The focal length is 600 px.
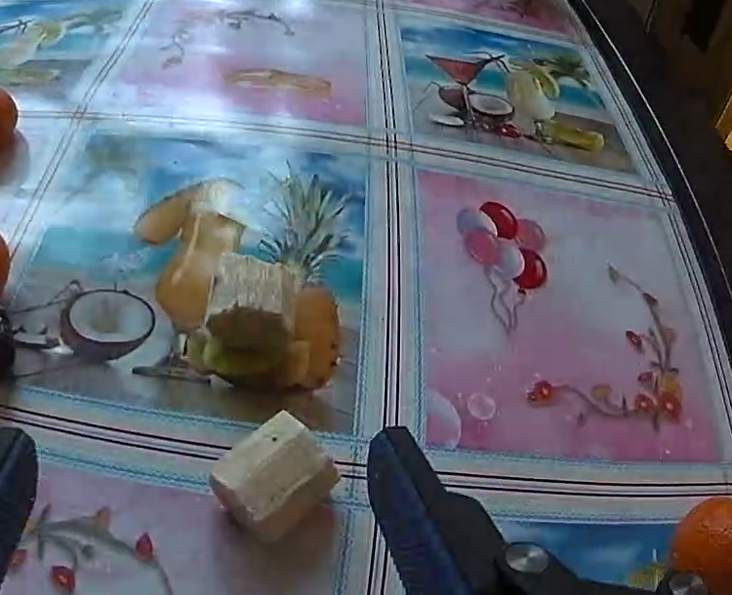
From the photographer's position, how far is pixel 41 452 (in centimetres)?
15.4

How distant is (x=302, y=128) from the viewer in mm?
258

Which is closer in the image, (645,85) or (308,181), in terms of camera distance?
(308,181)

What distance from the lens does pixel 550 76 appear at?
324mm

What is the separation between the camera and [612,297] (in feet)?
0.750

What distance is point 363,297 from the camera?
20.8 cm

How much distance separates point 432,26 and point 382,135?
4.82 inches

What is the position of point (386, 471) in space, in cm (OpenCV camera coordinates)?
(0.5, 3.2, 10.8)

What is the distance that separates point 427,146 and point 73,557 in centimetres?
21.4

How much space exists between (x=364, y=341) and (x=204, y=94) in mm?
149

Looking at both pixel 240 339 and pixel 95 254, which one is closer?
pixel 240 339

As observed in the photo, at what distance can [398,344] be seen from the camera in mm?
199

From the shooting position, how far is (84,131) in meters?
0.238

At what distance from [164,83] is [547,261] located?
0.633 feet

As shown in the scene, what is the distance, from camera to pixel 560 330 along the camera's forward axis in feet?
0.702

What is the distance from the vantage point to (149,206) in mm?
217

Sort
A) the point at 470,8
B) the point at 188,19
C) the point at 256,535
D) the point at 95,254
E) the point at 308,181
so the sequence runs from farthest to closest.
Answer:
the point at 470,8 → the point at 188,19 → the point at 308,181 → the point at 95,254 → the point at 256,535

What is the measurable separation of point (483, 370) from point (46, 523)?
14.4 cm

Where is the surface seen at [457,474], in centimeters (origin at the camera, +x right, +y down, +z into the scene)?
(2.9, 5.2, 17.5)

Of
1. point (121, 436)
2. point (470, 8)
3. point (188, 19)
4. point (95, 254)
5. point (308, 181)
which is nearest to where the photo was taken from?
point (121, 436)

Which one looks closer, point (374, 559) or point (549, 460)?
point (374, 559)

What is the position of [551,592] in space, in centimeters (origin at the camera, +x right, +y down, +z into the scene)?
(2.8, 4.0, 7.4)

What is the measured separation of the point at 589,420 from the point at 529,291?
0.054m
